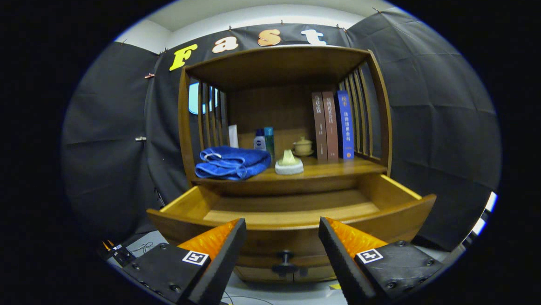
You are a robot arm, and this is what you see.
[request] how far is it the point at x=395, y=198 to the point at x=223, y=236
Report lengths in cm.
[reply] 34.0 cm
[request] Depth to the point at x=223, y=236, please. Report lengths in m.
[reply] 0.101 m
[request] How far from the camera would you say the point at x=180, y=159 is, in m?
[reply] 1.105 m
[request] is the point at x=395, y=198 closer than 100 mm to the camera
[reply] no
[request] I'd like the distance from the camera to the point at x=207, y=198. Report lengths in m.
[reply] 0.413 m
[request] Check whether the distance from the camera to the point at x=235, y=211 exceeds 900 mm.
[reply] no
